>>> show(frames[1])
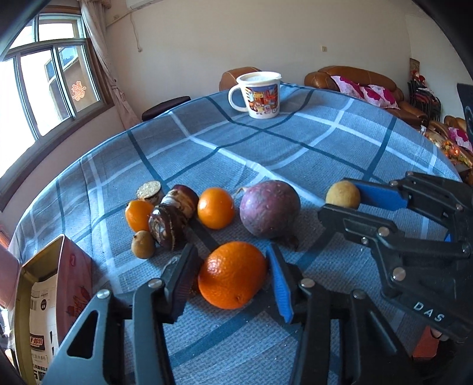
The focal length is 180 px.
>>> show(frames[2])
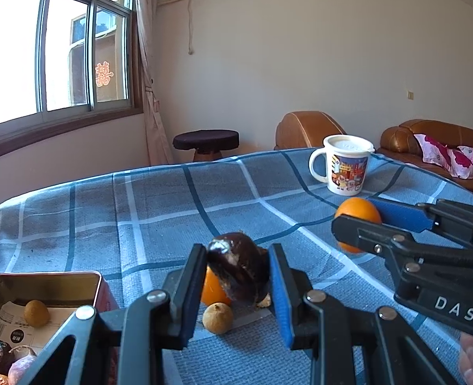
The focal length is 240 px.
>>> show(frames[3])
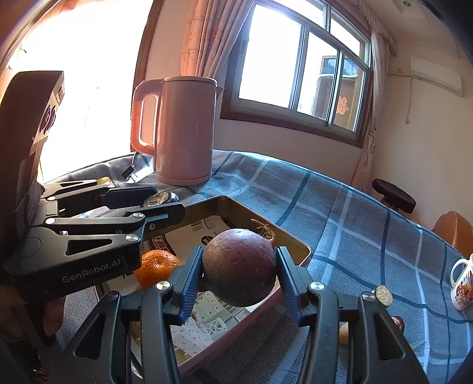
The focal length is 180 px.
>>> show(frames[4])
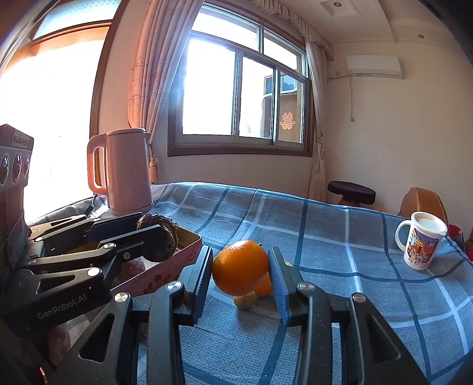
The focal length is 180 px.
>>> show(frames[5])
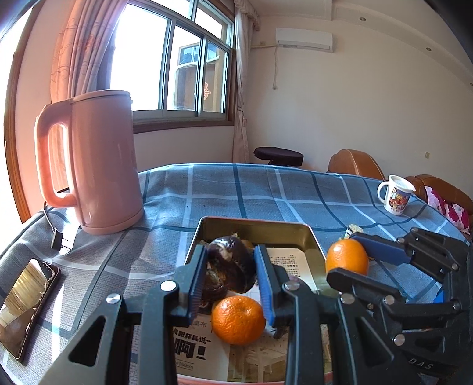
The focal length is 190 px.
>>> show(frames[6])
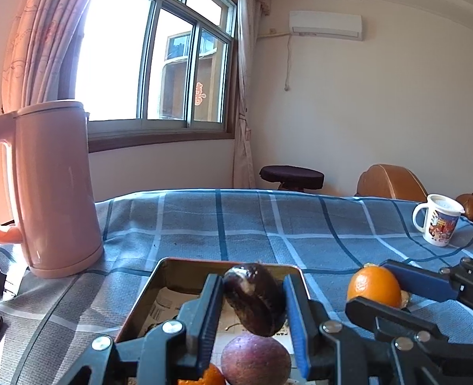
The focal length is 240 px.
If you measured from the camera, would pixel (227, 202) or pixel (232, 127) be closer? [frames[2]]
pixel (227, 202)
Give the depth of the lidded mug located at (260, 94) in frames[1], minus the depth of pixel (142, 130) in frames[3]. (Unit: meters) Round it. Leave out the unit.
-0.55
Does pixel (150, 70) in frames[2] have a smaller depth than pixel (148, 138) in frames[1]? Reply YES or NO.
NO
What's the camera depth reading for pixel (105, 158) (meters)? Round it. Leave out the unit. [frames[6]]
1.09
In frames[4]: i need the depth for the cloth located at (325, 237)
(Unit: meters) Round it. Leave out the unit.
0.34
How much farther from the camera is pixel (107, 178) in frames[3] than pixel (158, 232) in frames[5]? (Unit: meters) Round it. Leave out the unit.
0.06
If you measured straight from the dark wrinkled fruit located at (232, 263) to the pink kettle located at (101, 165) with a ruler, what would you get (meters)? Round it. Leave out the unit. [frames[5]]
0.25
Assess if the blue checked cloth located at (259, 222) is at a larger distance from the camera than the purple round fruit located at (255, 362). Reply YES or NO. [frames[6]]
YES
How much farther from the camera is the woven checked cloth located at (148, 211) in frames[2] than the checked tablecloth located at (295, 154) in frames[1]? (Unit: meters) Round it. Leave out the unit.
0.10
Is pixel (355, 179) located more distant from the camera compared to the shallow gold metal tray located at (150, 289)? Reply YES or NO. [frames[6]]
YES
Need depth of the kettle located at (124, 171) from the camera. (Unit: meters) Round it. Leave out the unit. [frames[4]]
0.39
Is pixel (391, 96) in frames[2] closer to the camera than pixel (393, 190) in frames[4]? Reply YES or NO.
NO
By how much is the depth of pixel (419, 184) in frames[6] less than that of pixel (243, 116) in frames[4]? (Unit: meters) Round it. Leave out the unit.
0.36
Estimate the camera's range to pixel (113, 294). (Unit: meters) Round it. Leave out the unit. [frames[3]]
0.06
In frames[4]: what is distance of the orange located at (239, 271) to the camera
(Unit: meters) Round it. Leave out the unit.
0.10
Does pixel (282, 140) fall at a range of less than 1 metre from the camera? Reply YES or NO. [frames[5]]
NO
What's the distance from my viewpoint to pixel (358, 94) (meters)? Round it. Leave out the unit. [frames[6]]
2.12
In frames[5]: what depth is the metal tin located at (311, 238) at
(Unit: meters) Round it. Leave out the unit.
0.22
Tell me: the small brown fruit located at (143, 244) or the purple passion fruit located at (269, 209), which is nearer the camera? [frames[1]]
purple passion fruit
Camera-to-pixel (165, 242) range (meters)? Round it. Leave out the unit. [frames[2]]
0.30
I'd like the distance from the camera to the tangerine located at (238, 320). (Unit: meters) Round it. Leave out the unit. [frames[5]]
0.12
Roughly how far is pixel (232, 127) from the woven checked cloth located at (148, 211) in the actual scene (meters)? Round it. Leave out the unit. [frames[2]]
2.21
